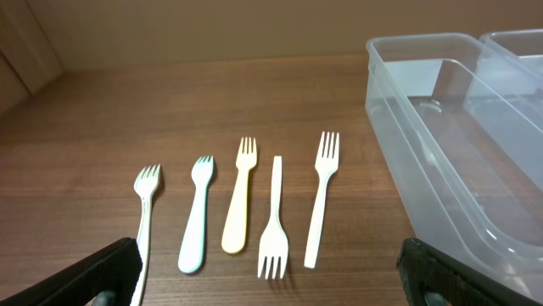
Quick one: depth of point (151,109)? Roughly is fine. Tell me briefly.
Point (151,109) sits about 0.48 m away.
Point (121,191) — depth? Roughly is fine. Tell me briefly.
It's roughly 0.33 m from the lens.
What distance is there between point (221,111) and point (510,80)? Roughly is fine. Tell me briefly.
Around 0.38 m, point to point.
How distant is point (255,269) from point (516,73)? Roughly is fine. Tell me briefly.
About 0.34 m, straight-line.
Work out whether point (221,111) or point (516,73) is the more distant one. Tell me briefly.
That would be point (221,111).
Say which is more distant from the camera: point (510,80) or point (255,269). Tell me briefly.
Probably point (510,80).
